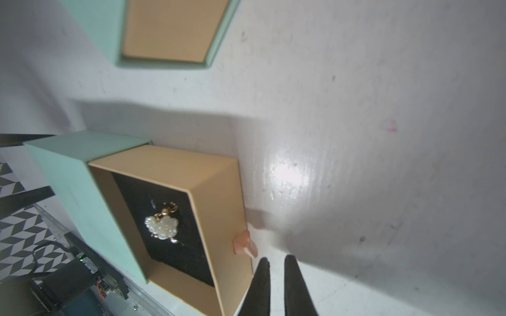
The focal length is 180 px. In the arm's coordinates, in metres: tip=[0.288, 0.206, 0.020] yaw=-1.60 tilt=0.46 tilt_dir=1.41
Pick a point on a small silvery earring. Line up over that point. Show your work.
Small silvery earring: pixel (160, 224)
Spot straight below the gripper: (272, 253)
Error right in the picture ≈ -0.068 m
Error up in the picture ≈ 0.006 m
Picture right, in the arm's axes = (cos(yaw), sin(yaw)) = (cos(-1.60), sin(-1.60)) = (-0.029, -1.000)
Picture up, in the arm's axes = (-sin(yaw), cos(yaw)) = (1.000, -0.029)
Move = error right * picture right + error up * picture up = -0.068 * (-0.029, -1.000) + 0.006 * (1.000, -0.029) = (0.008, 0.068) m
Target = tip + move = (0.288, 0.206) + (0.008, 0.068) = (0.296, 0.274) m
Distance to move = sqrt(0.008^2 + 0.068^2) = 0.068 m
Already lined up (within 0.02 m)? 0.068 >= 0.02, so no
